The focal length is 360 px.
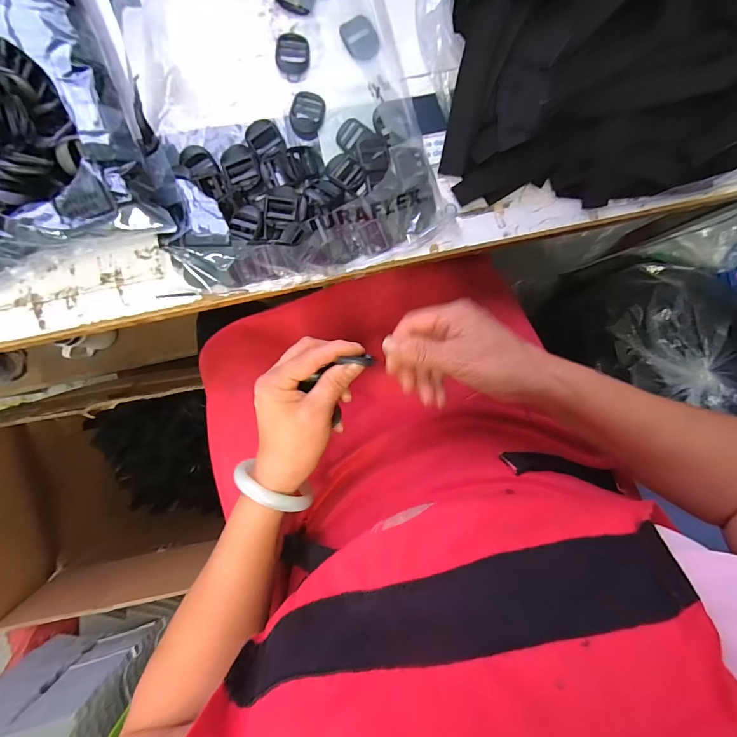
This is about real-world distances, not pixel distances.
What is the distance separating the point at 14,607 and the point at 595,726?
3.040ft

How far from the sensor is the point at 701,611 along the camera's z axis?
0.146 meters

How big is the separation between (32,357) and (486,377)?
1.098 m

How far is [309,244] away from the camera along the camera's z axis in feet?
1.074

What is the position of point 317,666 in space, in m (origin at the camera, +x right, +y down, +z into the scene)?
(-0.028, 0.165, 0.200)

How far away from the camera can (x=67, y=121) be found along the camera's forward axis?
0.294m

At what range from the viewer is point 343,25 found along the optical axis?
1.154 feet

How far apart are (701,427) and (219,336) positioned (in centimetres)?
47.1

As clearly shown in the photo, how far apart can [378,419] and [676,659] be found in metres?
0.286

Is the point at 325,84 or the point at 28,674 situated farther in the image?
the point at 28,674

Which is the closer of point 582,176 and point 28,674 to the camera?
point 582,176

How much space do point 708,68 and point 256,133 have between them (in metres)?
0.395

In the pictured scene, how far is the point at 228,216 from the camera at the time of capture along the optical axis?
0.338 meters

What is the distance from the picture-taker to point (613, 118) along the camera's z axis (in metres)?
0.327

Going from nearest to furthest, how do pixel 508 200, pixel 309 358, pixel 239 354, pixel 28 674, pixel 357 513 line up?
pixel 309 358 < pixel 357 513 < pixel 508 200 < pixel 239 354 < pixel 28 674

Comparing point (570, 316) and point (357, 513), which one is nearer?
point (357, 513)

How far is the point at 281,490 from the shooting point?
0.284 m

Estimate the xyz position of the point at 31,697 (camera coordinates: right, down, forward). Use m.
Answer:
(-0.556, 0.543, 0.598)

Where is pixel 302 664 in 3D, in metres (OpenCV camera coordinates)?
(-0.037, 0.166, 0.204)

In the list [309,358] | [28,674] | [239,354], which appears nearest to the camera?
[309,358]

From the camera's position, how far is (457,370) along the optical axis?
0.276 metres

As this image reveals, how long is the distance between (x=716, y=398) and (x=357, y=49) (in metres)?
0.789

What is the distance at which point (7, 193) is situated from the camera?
0.296 meters
